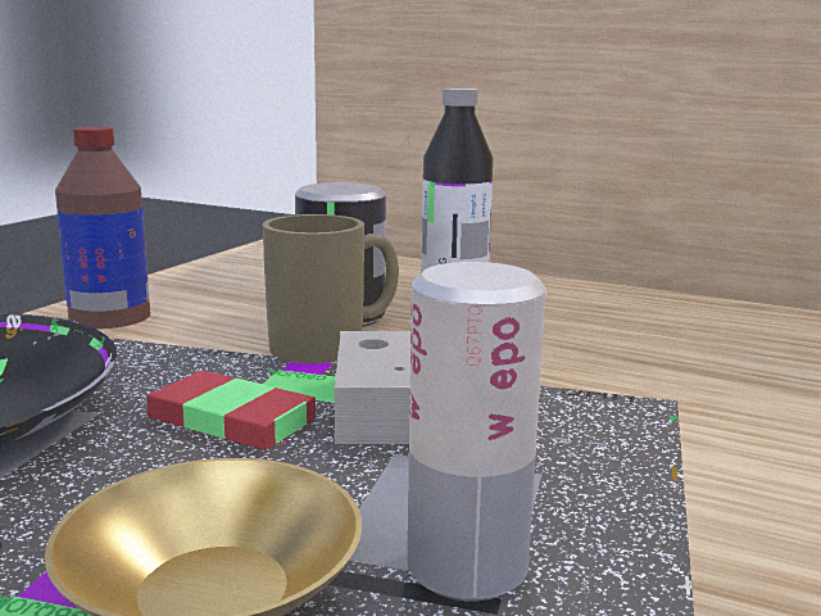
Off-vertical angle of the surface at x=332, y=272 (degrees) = 0
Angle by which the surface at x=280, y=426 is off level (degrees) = 89
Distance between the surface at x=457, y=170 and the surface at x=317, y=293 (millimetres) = 183
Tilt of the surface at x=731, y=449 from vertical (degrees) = 90
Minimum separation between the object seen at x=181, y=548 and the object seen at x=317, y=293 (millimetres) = 215
